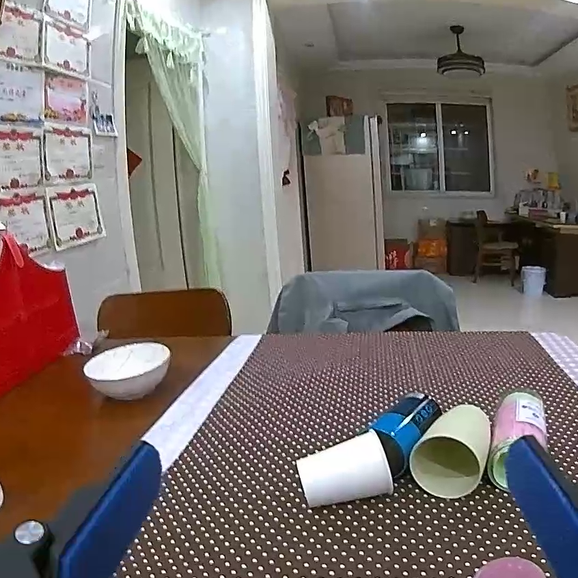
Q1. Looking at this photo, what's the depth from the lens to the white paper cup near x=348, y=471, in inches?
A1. Roughly 15.8 in from the viewpoint.

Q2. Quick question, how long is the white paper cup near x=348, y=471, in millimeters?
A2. 89 mm or so.

